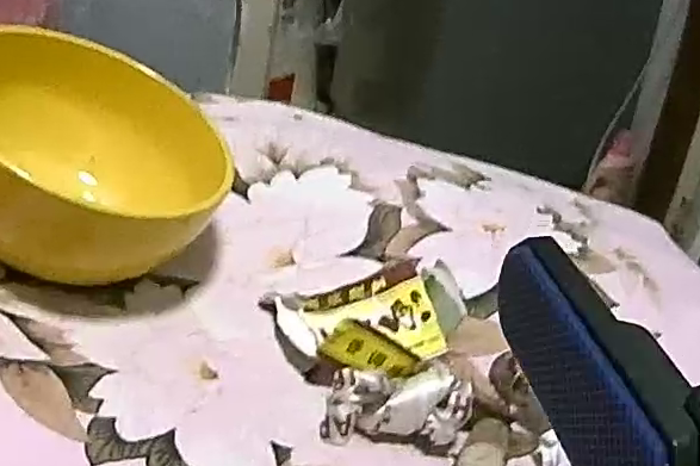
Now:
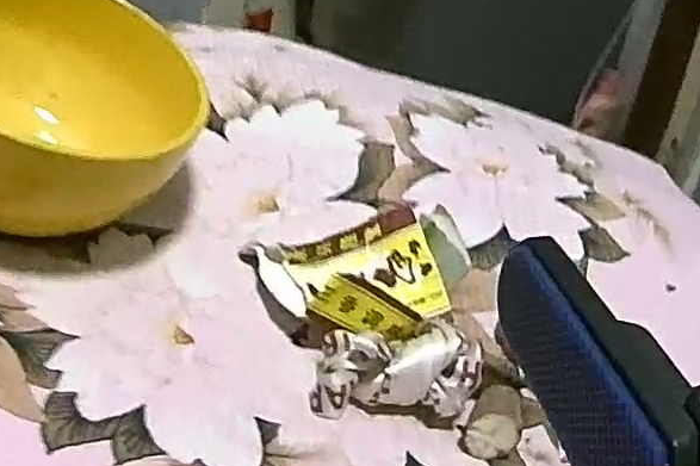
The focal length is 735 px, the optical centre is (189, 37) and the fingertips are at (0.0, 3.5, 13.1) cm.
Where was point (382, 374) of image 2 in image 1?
[384, 406]
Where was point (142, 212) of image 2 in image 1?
[173, 265]
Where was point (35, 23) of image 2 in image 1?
[77, 94]
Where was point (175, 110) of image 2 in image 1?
[203, 174]
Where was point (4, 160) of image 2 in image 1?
[49, 215]
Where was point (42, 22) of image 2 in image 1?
[83, 93]
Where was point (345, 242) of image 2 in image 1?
[353, 293]
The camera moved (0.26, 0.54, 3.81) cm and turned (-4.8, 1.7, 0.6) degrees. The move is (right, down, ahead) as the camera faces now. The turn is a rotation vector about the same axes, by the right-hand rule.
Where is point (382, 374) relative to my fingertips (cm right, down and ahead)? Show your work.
Same point in image 1: (384, 406)
Lens distortion: too large to triangulate
Depth by eye: about 22.0 cm
Right of the camera: about 6.4 cm
Down from the camera: about 11.2 cm
From the fingertips = (right, down, depth) - fingertips = (6.4, 11.2, 22.0) - (0.0, 3.5, 13.1) = (6.4, 7.7, 8.9) cm
Between the fingers? no
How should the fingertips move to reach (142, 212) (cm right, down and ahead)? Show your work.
Same point in image 1: (173, 265)
Lens distortion: too large to triangulate
Depth by eye: about 30.1 cm
Right of the camera: about -2.0 cm
Down from the camera: about 7.4 cm
From the fingertips = (right, down, depth) - fingertips = (-2.0, 7.4, 30.1) - (0.0, 3.5, 13.1) = (-2.0, 3.9, 17.0) cm
Between the fingers? no
